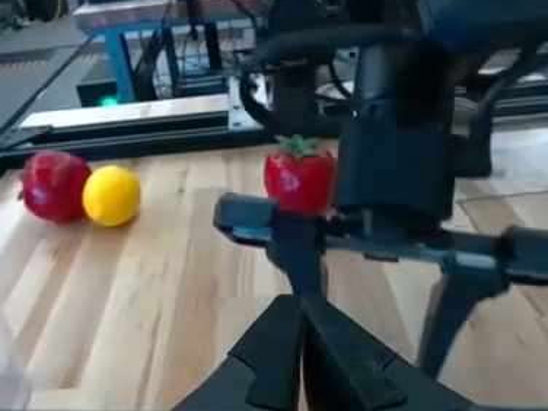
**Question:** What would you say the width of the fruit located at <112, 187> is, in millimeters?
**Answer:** 53 mm wide.

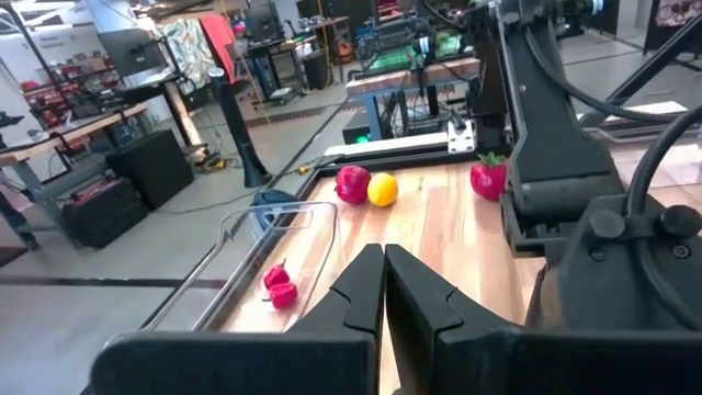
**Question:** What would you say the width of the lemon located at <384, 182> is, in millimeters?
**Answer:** 51 mm wide.

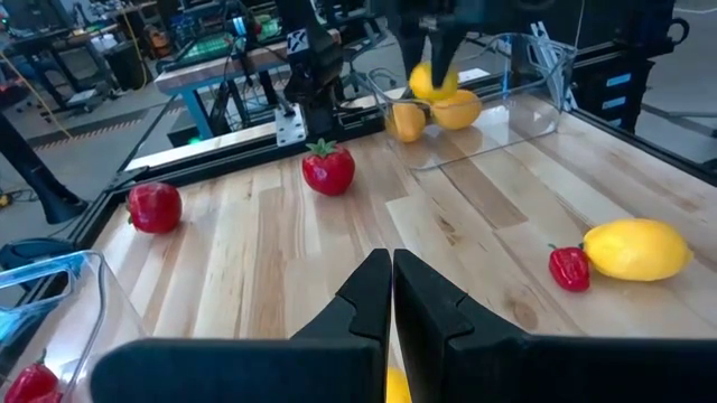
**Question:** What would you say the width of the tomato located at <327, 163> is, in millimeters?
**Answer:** 66 mm wide.

